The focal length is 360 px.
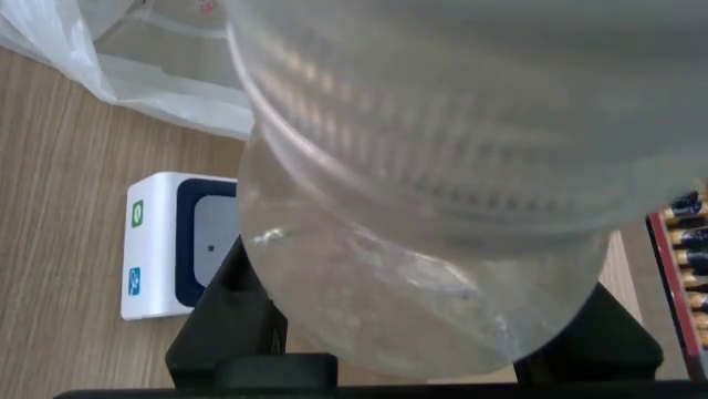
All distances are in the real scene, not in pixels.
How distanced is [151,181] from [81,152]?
0.06 meters

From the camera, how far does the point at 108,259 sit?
24.9 cm

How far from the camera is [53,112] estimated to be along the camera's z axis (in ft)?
0.81

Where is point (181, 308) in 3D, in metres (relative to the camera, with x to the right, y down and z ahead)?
(-0.105, 0.069, 0.221)

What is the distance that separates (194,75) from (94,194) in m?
0.13

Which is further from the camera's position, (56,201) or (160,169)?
(160,169)

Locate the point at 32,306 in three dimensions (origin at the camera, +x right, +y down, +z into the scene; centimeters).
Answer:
(-19.3, 6.6, 21.6)

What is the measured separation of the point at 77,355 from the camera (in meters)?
0.23

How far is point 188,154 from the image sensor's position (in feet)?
1.02

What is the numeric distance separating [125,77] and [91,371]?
188 mm

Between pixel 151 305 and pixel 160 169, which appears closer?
pixel 151 305

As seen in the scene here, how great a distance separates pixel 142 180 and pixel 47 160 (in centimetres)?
5.8

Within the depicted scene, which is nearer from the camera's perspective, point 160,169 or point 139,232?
point 139,232

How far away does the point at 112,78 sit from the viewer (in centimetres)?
21.4

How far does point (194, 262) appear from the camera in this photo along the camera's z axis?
233 mm

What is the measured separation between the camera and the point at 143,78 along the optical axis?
0.28 meters

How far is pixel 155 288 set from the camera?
21.9cm

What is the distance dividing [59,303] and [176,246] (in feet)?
0.27

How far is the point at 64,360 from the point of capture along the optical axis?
22.1cm

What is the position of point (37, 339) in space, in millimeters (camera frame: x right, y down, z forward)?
(-188, 85, 214)

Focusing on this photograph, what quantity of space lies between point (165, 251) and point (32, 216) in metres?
0.09
